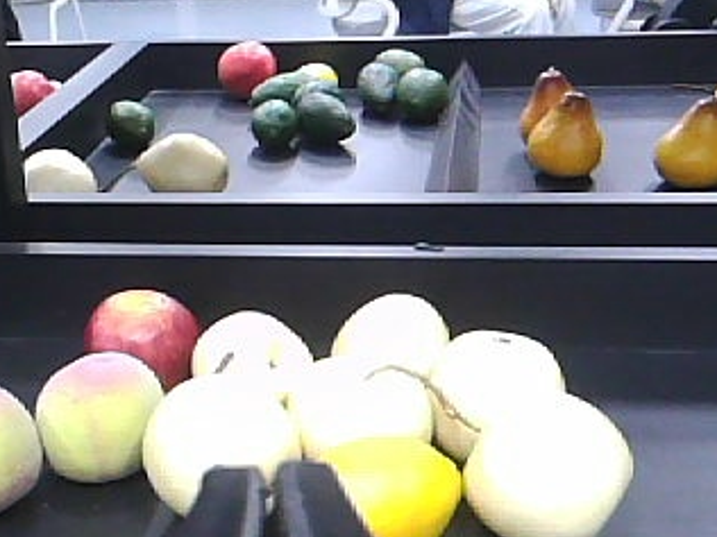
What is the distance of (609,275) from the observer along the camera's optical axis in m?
0.811

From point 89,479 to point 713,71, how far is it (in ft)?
3.846

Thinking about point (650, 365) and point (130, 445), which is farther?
point (650, 365)

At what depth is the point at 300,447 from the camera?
2.055ft

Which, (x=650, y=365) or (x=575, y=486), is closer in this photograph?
(x=575, y=486)

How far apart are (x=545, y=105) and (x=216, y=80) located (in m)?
0.550

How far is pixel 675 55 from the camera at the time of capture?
1.558 metres

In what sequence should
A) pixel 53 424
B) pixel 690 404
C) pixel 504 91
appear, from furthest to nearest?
pixel 504 91 → pixel 690 404 → pixel 53 424

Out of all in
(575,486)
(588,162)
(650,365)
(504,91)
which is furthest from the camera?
(504,91)

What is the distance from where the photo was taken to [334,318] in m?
0.834

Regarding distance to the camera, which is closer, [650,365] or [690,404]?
[690,404]

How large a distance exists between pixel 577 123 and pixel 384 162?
0.734 feet

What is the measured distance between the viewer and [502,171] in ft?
4.027

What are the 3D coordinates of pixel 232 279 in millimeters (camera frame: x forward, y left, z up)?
(825, 93, -9)

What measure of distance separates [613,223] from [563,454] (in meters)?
0.374

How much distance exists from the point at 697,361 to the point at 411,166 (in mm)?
510

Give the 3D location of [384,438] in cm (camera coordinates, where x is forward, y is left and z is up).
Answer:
(60.1, -1.3, -9.1)

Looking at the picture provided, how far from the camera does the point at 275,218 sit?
0.916 m

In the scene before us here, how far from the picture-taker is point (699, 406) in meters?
0.750

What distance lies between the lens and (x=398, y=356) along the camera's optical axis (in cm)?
68.9

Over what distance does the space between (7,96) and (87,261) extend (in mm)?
168

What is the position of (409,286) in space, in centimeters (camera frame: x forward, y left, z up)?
(82.2, -3.6, -1.3)

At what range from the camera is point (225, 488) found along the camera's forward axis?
11.0cm
